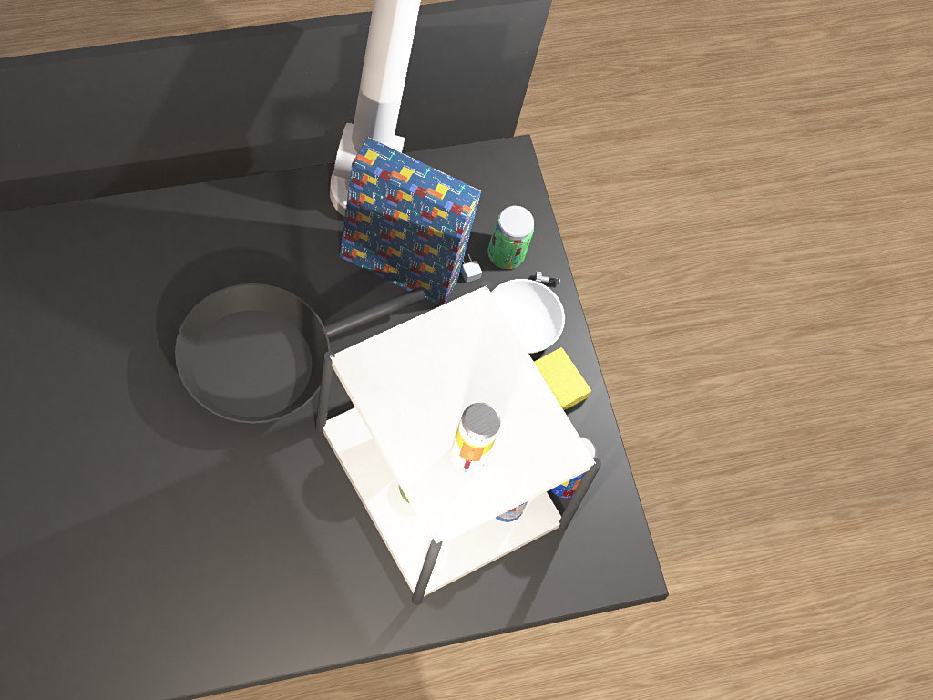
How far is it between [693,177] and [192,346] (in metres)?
1.619

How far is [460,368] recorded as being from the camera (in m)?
2.438

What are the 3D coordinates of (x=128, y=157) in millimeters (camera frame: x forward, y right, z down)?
(2833, -561, -321)

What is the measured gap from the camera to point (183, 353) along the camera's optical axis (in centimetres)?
265.0

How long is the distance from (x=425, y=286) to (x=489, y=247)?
0.138 metres

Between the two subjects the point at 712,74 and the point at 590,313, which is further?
the point at 712,74

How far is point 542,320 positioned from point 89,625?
863 mm

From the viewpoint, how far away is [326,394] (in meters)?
2.522

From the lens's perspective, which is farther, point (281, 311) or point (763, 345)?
point (763, 345)

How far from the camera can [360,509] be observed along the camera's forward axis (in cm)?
260.9

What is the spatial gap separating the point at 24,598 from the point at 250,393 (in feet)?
1.513

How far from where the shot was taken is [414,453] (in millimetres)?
2374

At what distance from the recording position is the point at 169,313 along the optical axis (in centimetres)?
270.8

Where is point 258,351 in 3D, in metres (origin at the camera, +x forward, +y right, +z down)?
(2.695, -0.329, 0.002)

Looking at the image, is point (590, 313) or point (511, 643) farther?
point (590, 313)

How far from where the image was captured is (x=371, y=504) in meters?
2.597

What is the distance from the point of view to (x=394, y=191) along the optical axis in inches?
99.96
